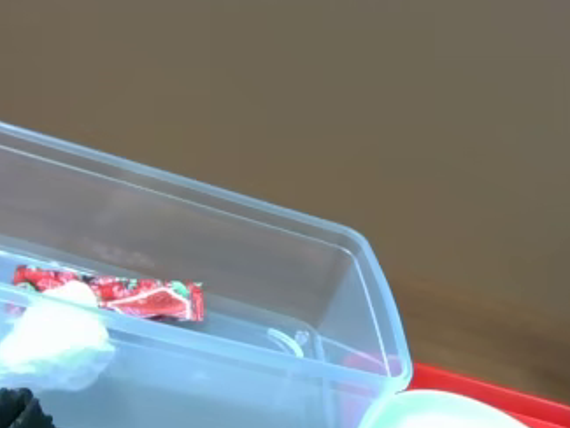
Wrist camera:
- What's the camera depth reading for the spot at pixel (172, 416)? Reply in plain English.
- The distance from the camera to the spot at pixel (172, 416) is 28.8 centimeters.
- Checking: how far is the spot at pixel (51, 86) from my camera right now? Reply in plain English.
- From where the picture was taken, the spot at pixel (51, 86) is about 58.0 centimeters away.
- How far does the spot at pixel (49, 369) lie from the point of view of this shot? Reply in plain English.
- The z-distance from the camera to the spot at pixel (49, 369) is 27.4 centimeters.
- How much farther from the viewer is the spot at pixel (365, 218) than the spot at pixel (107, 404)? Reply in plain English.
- The camera's distance to the spot at pixel (365, 218) is greater than its distance to the spot at pixel (107, 404) by 35.6 centimeters.
